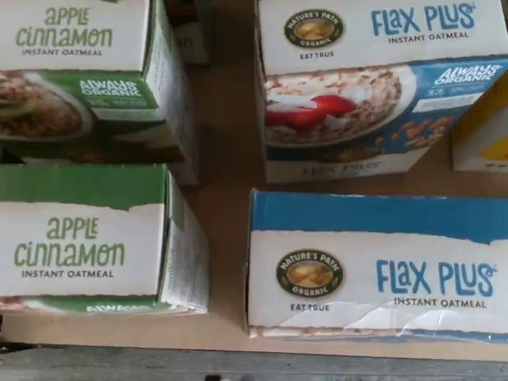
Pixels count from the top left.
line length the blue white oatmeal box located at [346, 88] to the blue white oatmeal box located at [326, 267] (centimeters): 10
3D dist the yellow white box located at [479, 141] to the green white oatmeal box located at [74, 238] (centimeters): 31
